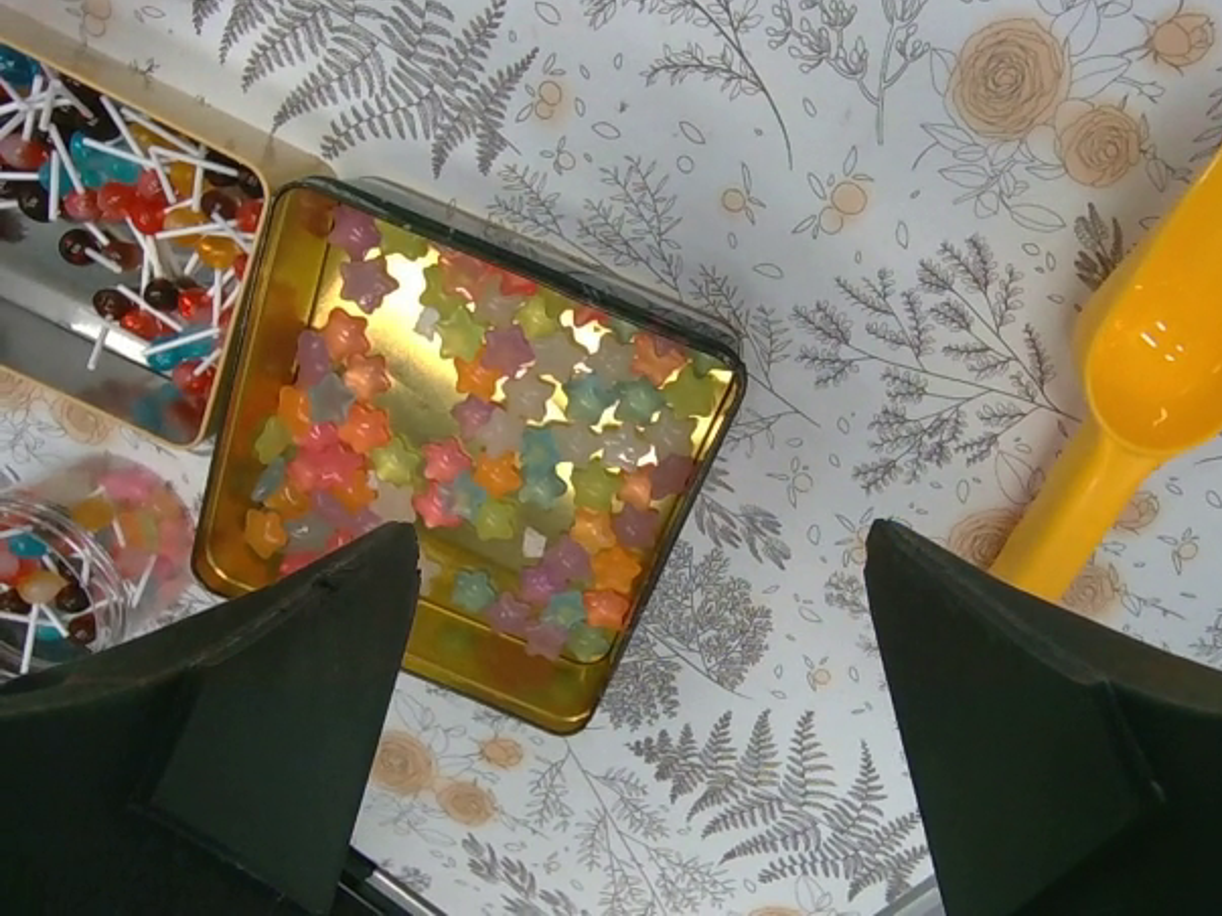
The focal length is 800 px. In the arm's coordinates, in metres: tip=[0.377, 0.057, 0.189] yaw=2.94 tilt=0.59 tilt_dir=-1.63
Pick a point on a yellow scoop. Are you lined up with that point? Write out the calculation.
Yellow scoop: at (1182, 337)
Where the gripper would land: (691, 363)
Gap right in the picture ≈ 0.169 m
Gap up in the picture ≈ 0.016 m
Picture right, in the arm's axes = (cos(yaw), sin(yaw)) = (cos(2.94), sin(2.94)) = (-0.980, 0.200)
Picture up, in the arm's axes = (-sin(yaw), cos(yaw)) = (-0.200, -0.980)
Move = gap right * picture right + gap up * picture up = 0.169 * (-0.980, 0.200) + 0.016 * (-0.200, -0.980) = (-0.169, 0.018) m
Target = tip + move = (0.377, 0.057) + (-0.169, 0.018) = (0.208, 0.075) m
Length of the move = sqrt((-0.169)^2 + 0.018^2) = 0.170 m
Lined up (within 0.02 m)? 0.170 >= 0.02, so no
